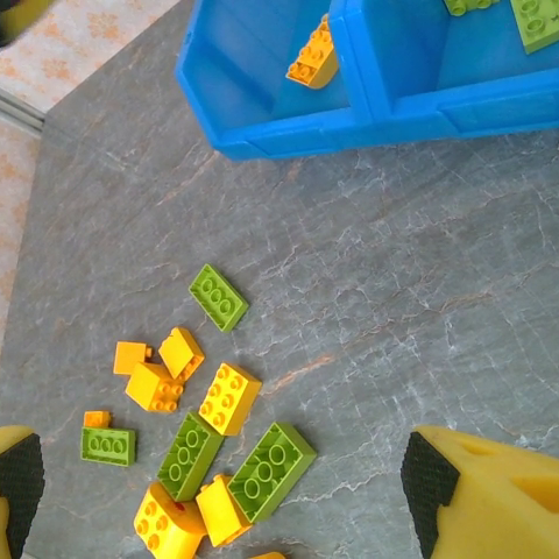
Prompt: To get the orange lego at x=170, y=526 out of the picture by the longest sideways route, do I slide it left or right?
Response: Right

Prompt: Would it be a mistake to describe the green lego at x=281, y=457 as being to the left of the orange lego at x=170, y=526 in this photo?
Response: Yes

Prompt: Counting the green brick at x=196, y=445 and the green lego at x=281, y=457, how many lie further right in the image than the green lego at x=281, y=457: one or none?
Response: None

